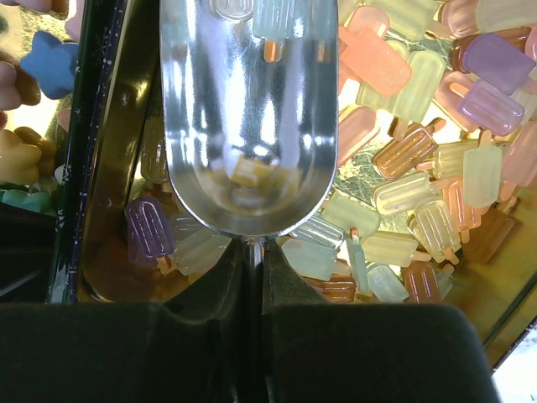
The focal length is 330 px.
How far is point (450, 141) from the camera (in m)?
0.141
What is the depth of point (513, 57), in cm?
12.8
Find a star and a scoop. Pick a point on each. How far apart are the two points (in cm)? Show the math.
Star: at (51, 60), depth ~ 11.7 cm
Scoop: at (250, 122), depth ~ 11.9 cm
Offset across the image ~ 7.5 cm
Depth offset = 11.9 - 11.7 = 0.2 cm
Distance = sqrt(offset across the image**2 + depth offset**2) = sqrt(7.5**2 + 0.2**2) = 7.5 cm
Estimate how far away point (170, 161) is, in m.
0.113
